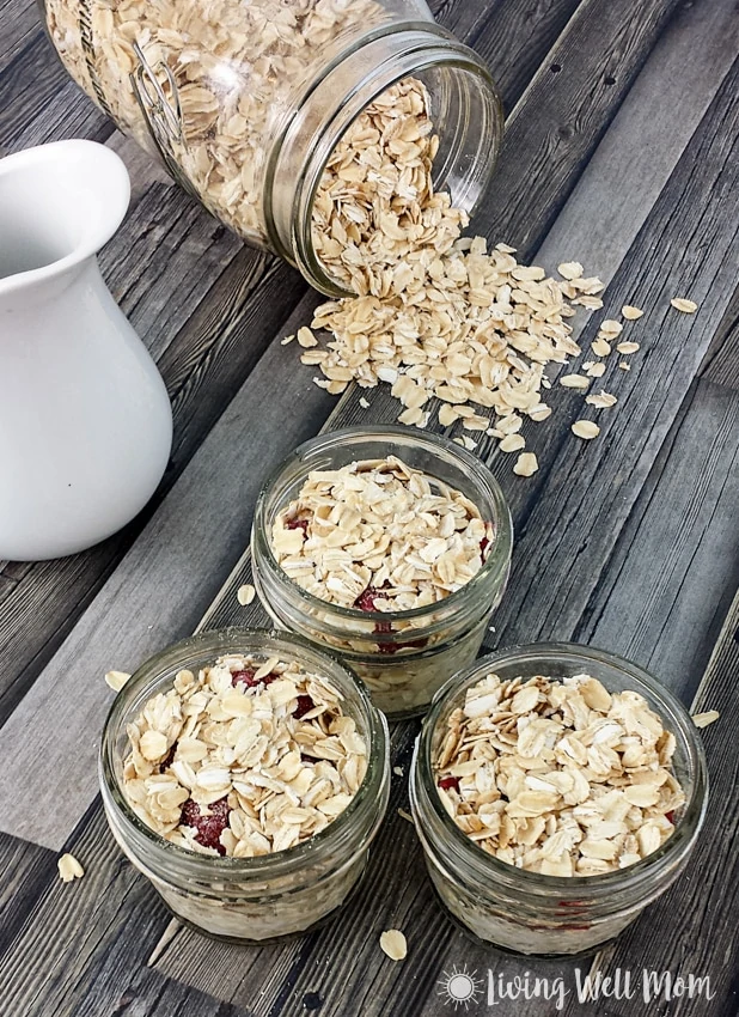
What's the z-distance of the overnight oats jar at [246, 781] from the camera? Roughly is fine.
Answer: About 438 mm from the camera.
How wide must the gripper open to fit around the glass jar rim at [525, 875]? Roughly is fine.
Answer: Something like 69 mm.
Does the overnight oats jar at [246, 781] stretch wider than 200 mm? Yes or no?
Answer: No
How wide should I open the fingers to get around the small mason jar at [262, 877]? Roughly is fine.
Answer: About 66 mm across.
